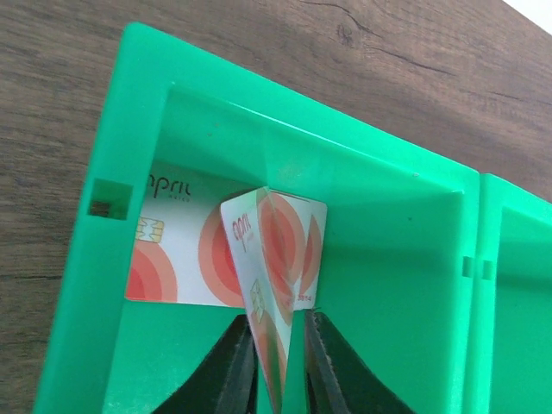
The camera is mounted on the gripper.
the point at [106, 105] camera depth: 2.5 inches.
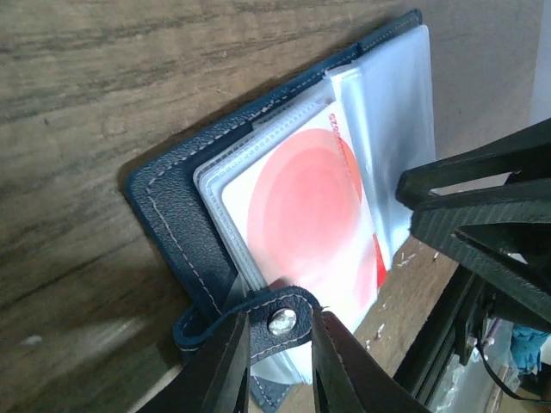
the point at [468, 243] camera depth: 5.2 inches.
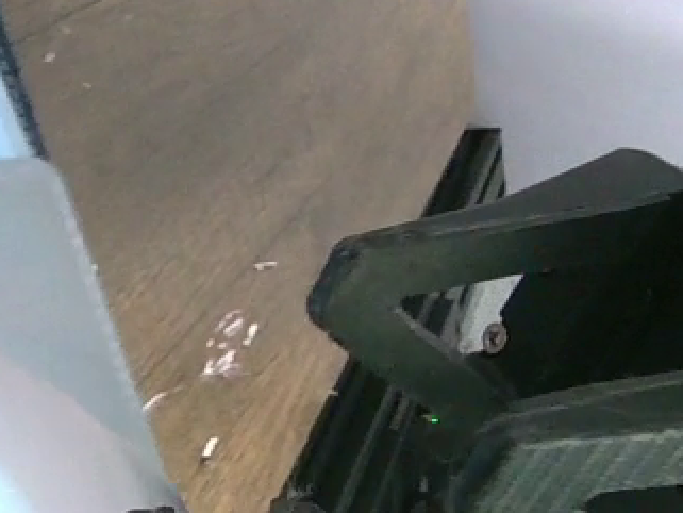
the point at [201, 392] camera depth: 9.4 inches.
